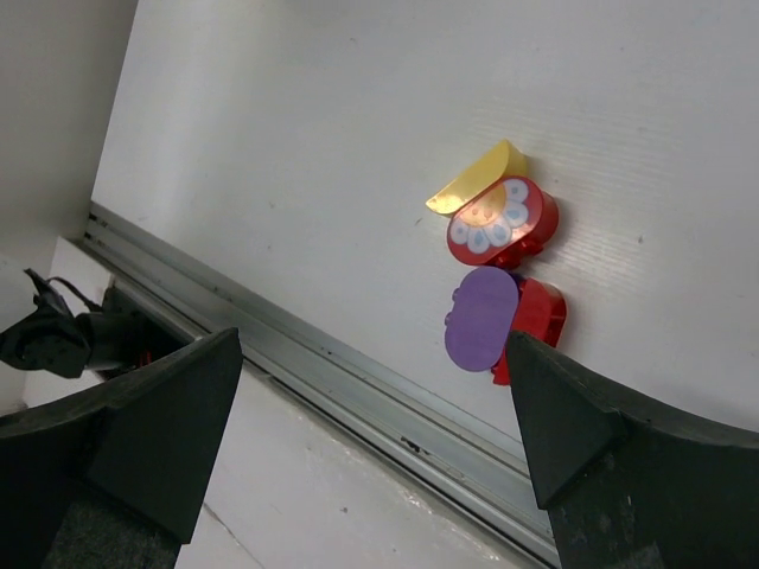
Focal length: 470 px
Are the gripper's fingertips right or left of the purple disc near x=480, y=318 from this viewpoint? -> left
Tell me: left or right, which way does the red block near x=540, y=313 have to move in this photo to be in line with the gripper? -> left
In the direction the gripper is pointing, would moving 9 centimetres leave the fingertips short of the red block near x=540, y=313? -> no
